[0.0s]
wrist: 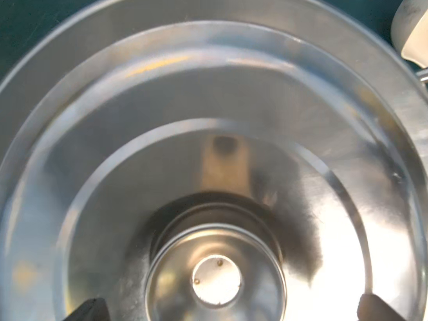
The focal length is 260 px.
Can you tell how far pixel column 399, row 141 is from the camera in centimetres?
12.2 centimetres
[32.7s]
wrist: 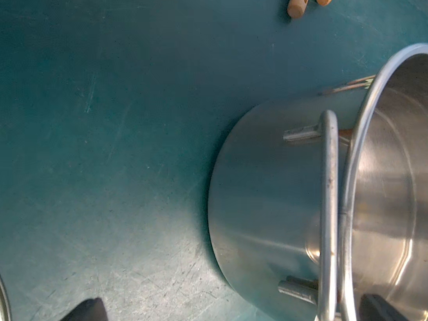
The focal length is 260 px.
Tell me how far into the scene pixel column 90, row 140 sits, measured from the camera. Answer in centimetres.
23.0 centimetres
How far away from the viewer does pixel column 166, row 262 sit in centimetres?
26.9 centimetres
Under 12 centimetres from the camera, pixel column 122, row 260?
no
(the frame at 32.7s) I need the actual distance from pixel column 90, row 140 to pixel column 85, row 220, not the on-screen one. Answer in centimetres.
6.3 centimetres
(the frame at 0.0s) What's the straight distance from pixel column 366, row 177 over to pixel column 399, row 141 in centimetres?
2.3 centimetres
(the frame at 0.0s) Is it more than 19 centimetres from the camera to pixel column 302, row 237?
no
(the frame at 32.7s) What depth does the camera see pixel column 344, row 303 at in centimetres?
13.4 centimetres
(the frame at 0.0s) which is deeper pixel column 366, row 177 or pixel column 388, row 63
pixel column 366, row 177
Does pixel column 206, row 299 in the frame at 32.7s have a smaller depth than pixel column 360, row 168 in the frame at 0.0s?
no
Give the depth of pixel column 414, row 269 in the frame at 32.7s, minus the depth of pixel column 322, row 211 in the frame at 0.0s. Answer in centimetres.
15.9 centimetres
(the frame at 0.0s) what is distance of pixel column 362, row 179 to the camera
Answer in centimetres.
13.1 centimetres
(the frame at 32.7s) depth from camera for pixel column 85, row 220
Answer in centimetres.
23.3 centimetres
